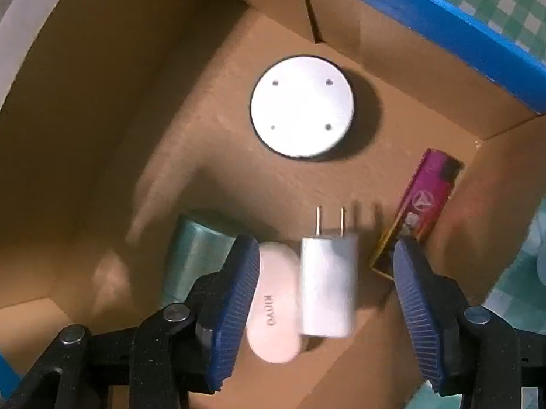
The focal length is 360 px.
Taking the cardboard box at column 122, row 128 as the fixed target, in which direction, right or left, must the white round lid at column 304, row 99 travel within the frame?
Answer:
left
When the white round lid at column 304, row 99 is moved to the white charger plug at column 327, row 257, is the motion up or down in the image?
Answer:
down
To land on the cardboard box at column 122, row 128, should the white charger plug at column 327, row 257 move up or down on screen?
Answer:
up
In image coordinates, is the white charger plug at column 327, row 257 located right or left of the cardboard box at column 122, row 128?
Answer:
right
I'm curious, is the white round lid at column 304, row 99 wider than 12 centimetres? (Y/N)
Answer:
N.
